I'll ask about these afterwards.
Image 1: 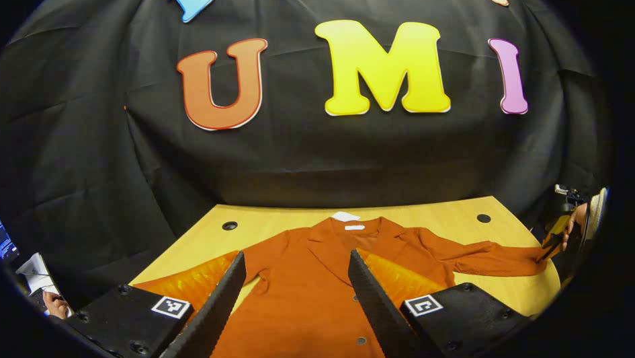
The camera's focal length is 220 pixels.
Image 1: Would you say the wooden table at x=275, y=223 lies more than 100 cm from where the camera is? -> no
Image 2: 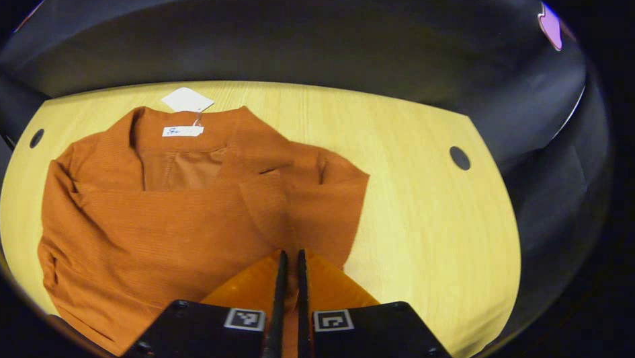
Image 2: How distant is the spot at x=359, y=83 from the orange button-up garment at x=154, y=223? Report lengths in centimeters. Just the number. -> 35.9
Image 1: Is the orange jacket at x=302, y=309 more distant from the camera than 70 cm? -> no
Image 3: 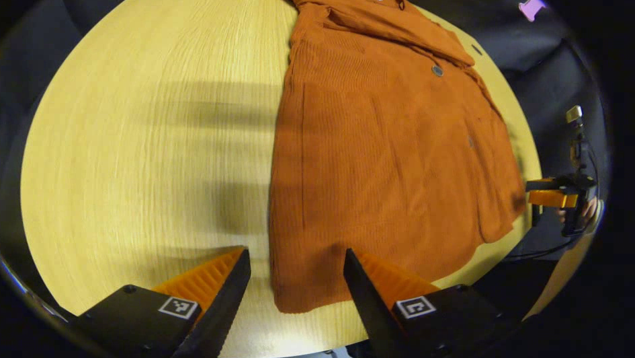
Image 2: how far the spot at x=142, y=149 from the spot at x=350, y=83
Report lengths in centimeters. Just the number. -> 32.8
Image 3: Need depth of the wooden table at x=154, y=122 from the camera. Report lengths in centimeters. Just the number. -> 13.5
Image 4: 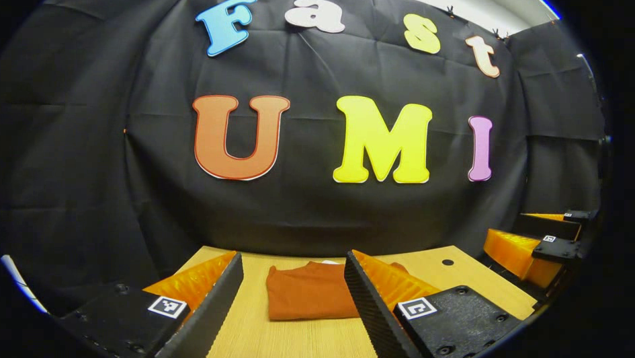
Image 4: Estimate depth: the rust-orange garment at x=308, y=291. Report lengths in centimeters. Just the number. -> 55.7
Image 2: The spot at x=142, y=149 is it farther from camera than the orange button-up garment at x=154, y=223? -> yes
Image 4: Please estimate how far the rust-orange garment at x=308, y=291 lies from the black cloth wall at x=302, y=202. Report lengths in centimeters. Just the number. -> 33.0
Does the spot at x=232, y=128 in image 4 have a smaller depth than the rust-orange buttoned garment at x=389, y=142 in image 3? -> no
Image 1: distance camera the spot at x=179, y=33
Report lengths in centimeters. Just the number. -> 46.3
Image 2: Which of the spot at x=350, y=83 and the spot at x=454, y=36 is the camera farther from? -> spot at x=350, y=83
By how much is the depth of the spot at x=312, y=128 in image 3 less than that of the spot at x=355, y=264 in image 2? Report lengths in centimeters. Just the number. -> 4.8
